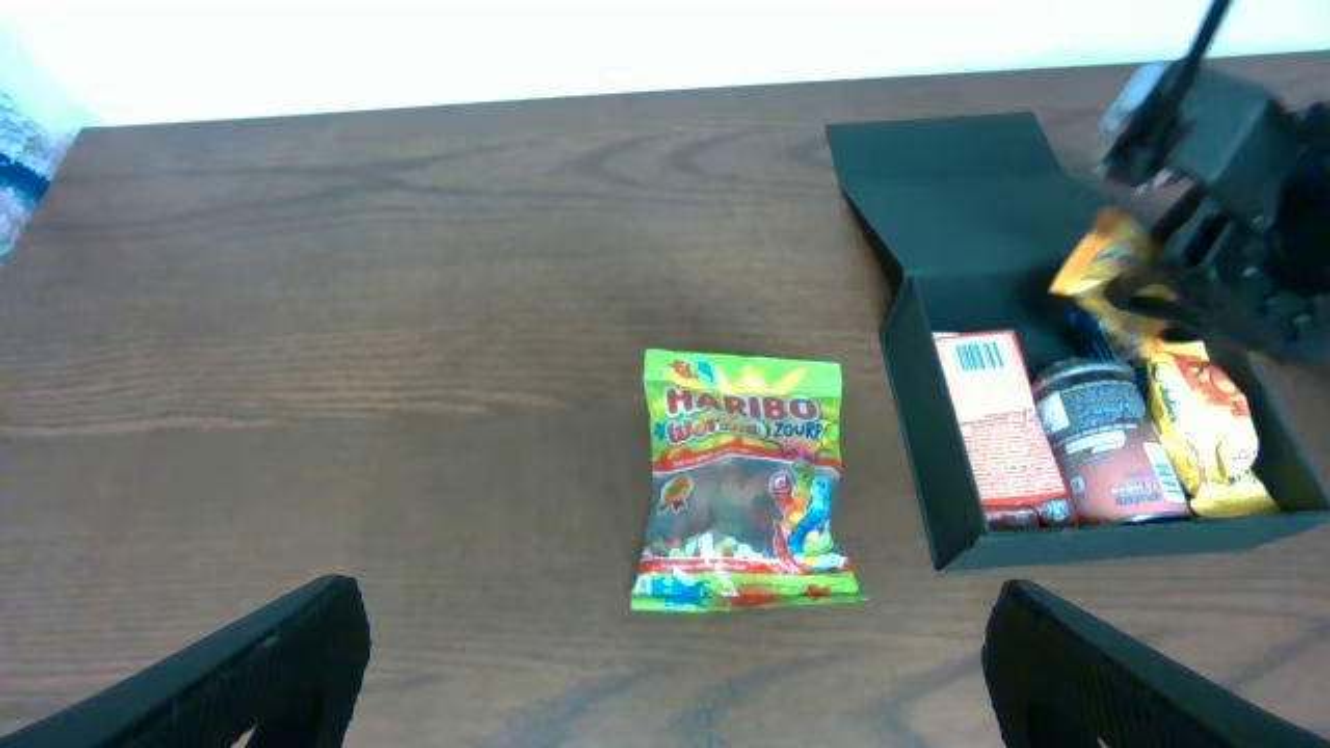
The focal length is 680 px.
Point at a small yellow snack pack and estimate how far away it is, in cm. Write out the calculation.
Position in the image: (1198, 404)
Edge pixels: (1180, 343), (1232, 516)
Apparent size = sqrt((1232 - 1180)^2 + (516 - 343)^2) = 181 px
True size: about 10.9 cm
Depth = focal length * true size / apparent size = 680 * 10.9 / 181 = 41.0 cm
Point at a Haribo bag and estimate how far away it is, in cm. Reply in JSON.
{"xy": [740, 551], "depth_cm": 41.3}
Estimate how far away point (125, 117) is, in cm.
68.5
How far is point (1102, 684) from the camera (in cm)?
7.0
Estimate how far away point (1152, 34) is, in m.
0.646
